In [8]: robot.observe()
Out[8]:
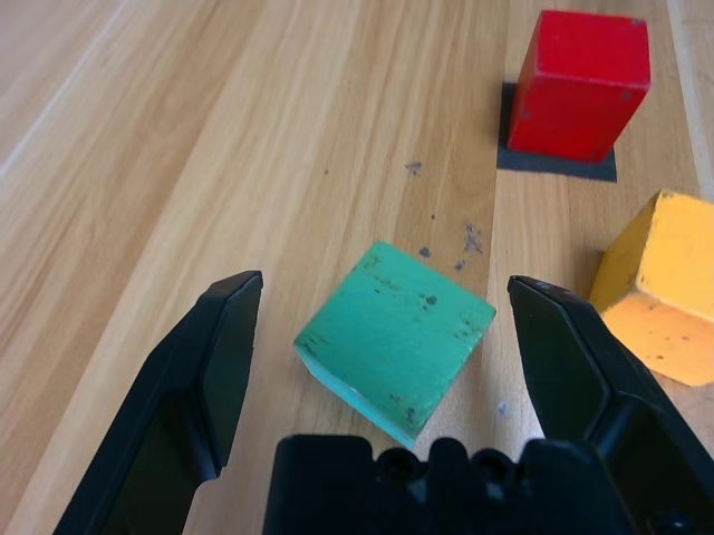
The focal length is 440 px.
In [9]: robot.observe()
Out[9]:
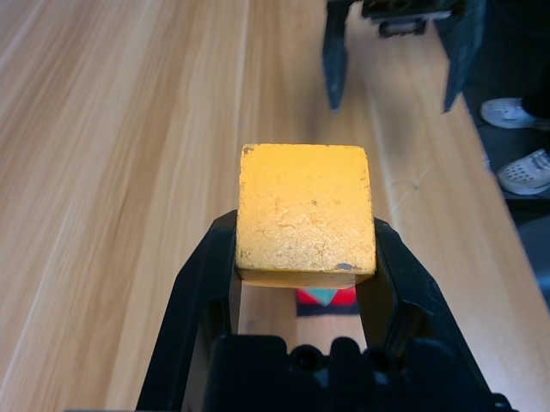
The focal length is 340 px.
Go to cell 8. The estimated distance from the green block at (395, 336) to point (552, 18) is 14.8 cm.
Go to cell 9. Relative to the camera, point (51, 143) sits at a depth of 40.0 cm.
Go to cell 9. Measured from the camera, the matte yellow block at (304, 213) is 9.7 cm away.
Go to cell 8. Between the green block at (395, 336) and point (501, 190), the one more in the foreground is the green block at (395, 336).
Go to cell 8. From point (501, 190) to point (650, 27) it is 13.9 cm.
